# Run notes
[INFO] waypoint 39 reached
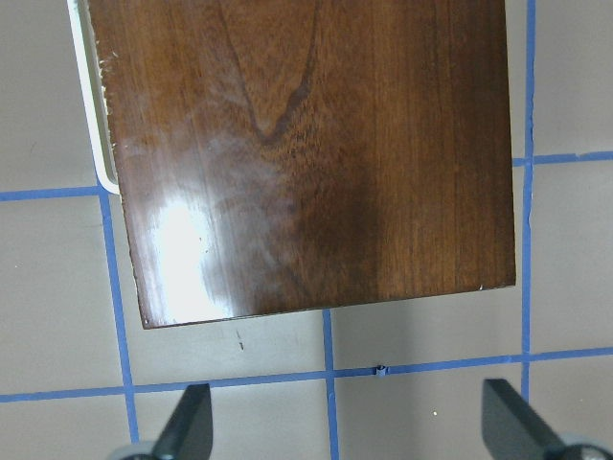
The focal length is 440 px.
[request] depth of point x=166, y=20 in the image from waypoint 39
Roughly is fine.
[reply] 271 mm
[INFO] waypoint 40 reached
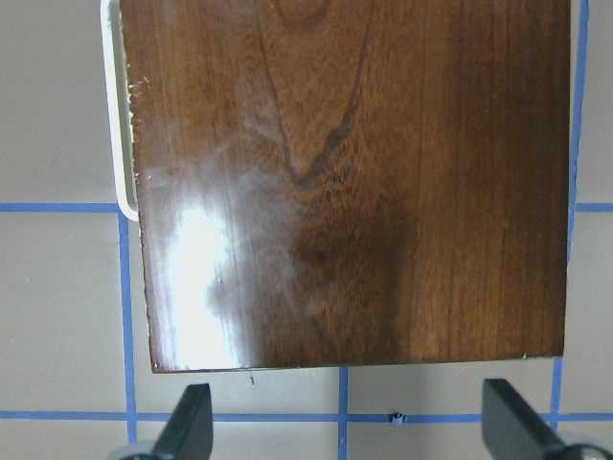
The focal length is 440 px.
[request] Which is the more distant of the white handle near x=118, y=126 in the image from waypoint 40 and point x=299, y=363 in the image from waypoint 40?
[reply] The white handle near x=118, y=126 in the image from waypoint 40
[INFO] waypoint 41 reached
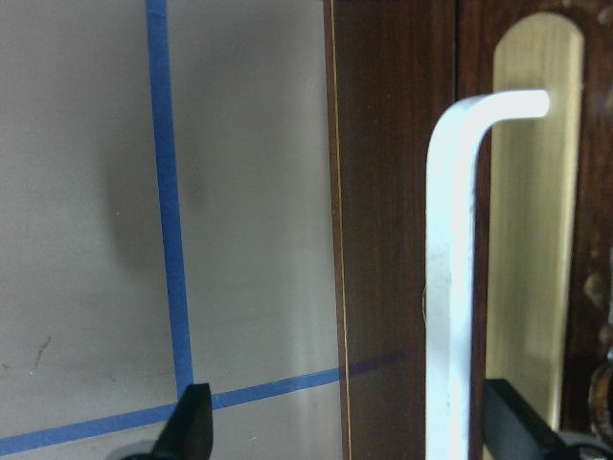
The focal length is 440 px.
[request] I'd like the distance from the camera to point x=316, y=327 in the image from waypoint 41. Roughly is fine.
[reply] 291 mm
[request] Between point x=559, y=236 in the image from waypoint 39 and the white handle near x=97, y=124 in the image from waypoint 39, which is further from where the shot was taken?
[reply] Point x=559, y=236 in the image from waypoint 39
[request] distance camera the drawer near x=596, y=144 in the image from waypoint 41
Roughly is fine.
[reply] 115 mm
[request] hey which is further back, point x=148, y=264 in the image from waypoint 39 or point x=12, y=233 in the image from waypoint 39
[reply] Point x=12, y=233 in the image from waypoint 39
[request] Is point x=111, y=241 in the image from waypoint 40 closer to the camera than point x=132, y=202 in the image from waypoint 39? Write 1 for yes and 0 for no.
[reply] 0
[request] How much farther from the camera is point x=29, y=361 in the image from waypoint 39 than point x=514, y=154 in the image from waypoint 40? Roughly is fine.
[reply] 261 mm
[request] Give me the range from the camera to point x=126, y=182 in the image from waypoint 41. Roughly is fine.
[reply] 235 mm
